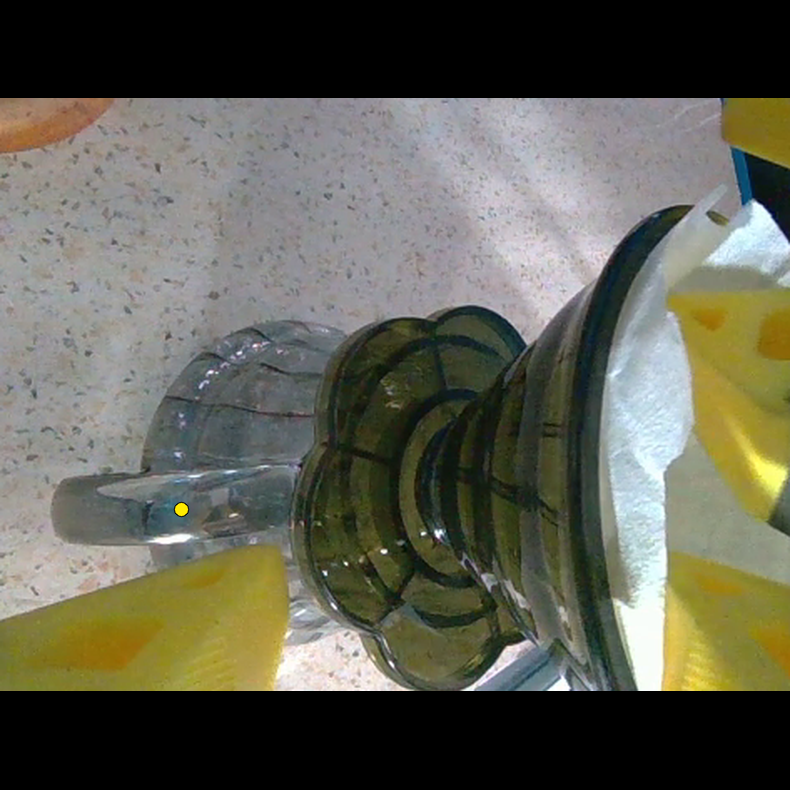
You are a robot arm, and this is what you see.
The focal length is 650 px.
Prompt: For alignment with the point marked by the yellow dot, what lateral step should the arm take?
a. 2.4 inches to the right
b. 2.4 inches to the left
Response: b

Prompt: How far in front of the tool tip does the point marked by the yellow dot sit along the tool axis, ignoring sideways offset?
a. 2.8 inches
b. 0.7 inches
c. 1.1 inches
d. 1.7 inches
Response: d

